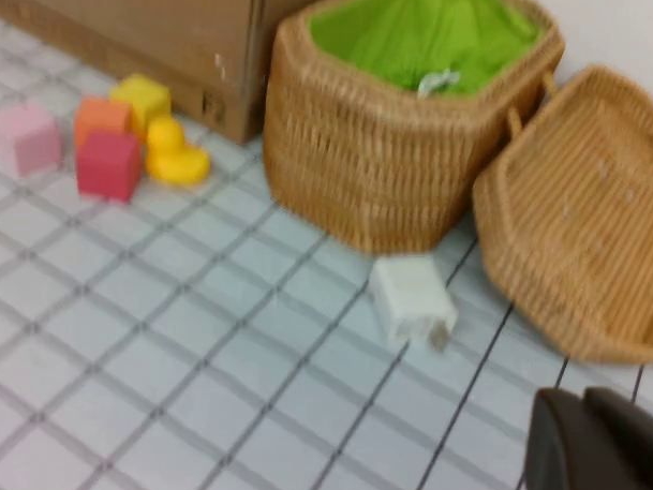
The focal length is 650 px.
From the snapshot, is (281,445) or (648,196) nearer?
(281,445)

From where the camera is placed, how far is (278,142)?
50.2 centimetres

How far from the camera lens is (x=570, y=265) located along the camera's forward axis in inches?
18.21

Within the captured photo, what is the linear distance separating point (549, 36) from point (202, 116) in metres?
0.300

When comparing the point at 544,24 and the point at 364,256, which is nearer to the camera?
the point at 364,256

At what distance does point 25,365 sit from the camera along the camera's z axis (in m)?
0.373

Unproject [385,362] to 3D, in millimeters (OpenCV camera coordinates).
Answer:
(38, 77, 422)

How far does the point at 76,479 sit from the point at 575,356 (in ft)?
1.080

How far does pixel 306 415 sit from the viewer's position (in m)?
0.382

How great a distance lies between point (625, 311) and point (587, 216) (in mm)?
77

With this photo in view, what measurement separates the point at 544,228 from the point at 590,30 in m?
0.236

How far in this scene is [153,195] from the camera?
498 millimetres

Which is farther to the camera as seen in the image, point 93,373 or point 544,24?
point 544,24

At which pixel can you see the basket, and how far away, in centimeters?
(398, 151), 43.9 centimeters

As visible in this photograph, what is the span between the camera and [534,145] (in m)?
0.499

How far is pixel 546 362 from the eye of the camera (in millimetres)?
449

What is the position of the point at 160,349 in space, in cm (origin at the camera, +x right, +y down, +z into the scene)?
(-10.2, 6.4, 39.8)

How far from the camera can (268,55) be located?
533 mm
